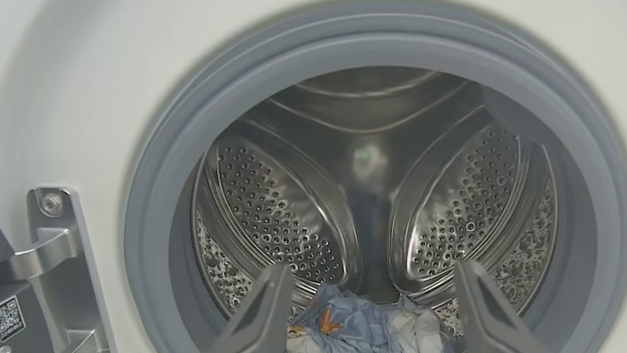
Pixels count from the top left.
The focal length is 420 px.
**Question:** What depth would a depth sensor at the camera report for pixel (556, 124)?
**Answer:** About 221 millimetres

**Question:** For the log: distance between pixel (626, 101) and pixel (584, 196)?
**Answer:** About 59 millimetres

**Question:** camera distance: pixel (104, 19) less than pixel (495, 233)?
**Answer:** Yep

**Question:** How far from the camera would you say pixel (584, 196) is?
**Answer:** About 237 millimetres

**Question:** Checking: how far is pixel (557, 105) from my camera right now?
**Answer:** About 216 millimetres

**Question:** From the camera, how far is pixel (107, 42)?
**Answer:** About 232 millimetres

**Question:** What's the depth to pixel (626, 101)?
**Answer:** About 212 millimetres

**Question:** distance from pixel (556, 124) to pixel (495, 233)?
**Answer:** About 383 millimetres

